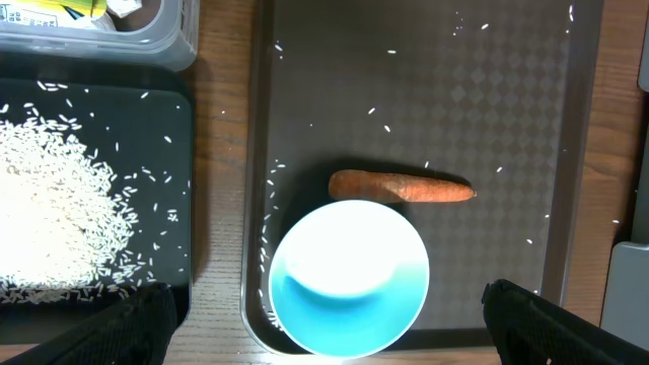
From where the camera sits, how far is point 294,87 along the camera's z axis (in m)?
0.265

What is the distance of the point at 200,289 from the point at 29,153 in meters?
0.160

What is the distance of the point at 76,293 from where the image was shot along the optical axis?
0.252m

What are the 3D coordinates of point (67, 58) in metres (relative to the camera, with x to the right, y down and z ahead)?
(-0.182, -0.087, 0.229)

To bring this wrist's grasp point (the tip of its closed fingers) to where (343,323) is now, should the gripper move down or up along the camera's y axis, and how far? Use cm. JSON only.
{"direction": "down", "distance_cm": 8.2}

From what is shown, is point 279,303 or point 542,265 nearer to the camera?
point 279,303

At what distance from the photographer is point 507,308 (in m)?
0.086

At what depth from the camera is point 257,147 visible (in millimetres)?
264

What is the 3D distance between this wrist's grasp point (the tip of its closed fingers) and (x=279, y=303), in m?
0.164

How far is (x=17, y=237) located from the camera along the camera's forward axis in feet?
0.792

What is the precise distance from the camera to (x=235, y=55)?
10.13 inches

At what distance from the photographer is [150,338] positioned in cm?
8.3

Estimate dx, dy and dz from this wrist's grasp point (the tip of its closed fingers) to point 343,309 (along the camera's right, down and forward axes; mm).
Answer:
(15, 74, 184)

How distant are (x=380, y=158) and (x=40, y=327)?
11.51 inches

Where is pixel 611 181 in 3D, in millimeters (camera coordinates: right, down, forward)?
(284, -1, 325)

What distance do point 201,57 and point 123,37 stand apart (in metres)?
0.079

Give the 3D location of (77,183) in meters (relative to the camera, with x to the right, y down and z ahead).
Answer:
(-0.187, 0.000, 0.245)

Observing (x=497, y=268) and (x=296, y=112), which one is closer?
(x=296, y=112)

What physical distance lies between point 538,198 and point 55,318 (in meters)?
0.422

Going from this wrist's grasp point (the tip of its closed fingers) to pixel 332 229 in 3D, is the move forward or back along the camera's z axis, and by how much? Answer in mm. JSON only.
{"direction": "forward", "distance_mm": 181}

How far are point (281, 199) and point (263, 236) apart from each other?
0.113 feet

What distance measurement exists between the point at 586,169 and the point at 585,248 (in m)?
0.080

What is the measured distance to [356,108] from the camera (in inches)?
10.82

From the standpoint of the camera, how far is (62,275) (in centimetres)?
24.9
